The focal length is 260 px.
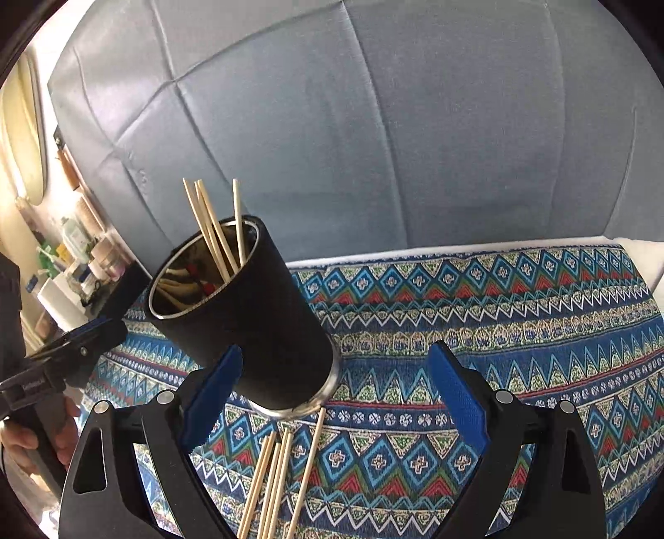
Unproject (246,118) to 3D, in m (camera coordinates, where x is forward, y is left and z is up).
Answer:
(0.230, 0.094, 0.172)

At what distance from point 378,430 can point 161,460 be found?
0.20 meters

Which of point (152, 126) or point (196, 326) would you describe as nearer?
point (196, 326)

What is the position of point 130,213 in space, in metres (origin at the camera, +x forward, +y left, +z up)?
(0.376, 0.398, 0.123)

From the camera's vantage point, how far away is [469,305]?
25.7 cm

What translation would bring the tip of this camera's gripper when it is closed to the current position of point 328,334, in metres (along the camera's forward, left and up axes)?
(0.150, 0.004, -0.030)

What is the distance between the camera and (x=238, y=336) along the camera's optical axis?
14.6cm

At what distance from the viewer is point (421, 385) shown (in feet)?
0.70

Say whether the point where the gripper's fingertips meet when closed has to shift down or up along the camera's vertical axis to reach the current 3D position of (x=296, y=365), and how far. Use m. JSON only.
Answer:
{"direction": "down", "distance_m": 0.035}

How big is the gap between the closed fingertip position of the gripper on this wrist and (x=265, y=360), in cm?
6.6

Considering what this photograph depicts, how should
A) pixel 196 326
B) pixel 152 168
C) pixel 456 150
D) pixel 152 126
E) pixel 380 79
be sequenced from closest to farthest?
pixel 196 326
pixel 380 79
pixel 456 150
pixel 152 126
pixel 152 168

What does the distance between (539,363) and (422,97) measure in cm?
28.3

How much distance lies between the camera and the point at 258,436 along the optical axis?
0.706 feet

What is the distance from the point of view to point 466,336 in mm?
230

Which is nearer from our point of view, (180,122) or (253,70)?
(253,70)

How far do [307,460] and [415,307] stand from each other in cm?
19.9

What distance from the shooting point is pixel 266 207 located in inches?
12.59

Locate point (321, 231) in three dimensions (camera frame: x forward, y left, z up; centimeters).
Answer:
(33.7, 1.3, 5.9)

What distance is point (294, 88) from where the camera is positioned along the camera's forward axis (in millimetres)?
201

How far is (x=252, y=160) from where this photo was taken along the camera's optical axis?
0.885 ft

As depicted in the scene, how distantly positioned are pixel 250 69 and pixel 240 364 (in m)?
0.27

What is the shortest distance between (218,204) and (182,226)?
0.10 m

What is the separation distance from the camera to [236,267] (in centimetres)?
20.5

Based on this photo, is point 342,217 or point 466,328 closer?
point 466,328

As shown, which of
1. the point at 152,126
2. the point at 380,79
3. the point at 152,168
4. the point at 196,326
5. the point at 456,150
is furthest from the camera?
the point at 152,168

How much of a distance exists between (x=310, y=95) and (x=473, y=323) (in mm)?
287

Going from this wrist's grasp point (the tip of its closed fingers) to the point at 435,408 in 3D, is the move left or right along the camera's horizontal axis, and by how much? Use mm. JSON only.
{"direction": "right", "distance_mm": 92}
